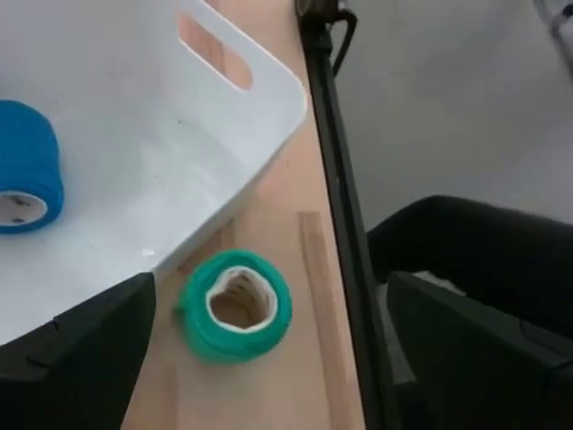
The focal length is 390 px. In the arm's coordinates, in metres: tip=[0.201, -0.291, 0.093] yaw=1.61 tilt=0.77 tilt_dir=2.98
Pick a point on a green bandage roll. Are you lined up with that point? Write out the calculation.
Green bandage roll: pixel (235, 303)
Spot straight below the gripper: (230, 322)
Offset right in the picture ~ 0.010 m
Offset up in the picture ~ 0.016 m
Picture right, in the arm's axes = (cos(yaw), sin(yaw)) = (cos(1.61), sin(1.61)) = (-0.039, 0.999)
Picture up, in the arm's axes = (-sin(yaw), cos(yaw)) = (-0.999, -0.039)
Move = offset right * picture right + offset up * picture up = 0.010 * (-0.039, 0.999) + 0.016 * (-0.999, -0.039) = (-0.016, 0.009) m
Goal = tip + move = (0.201, -0.291) + (-0.016, 0.009) = (0.185, -0.282) m
Distance to move = sqrt((-0.016)**2 + 0.009**2) = 0.018 m
Lined up (within 0.02 m)? 0.018 < 0.02, so yes
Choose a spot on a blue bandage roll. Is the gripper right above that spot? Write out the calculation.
Blue bandage roll: pixel (4, 167)
Spot straight below the gripper: (230, 322)
Offset right in the picture ~ -0.109 m
Offset up in the picture ~ 0.065 m
Picture right, in the arm's axes = (cos(yaw), sin(yaw)) = (cos(1.61), sin(1.61)) = (-0.039, 0.999)
Picture up, in the arm's axes = (-sin(yaw), cos(yaw)) = (-0.999, -0.039)
Move = offset right * picture right + offset up * picture up = -0.109 * (-0.039, 0.999) + 0.065 * (-0.999, -0.039) = (-0.061, -0.111) m
Goal = tip + move = (0.201, -0.291) + (-0.061, -0.111) = (0.140, -0.402) m
Distance to move = sqrt((-0.061)**2 + (-0.111)**2) = 0.127 m
Lined up (within 0.02 m)? 0.127 >= 0.02, so no
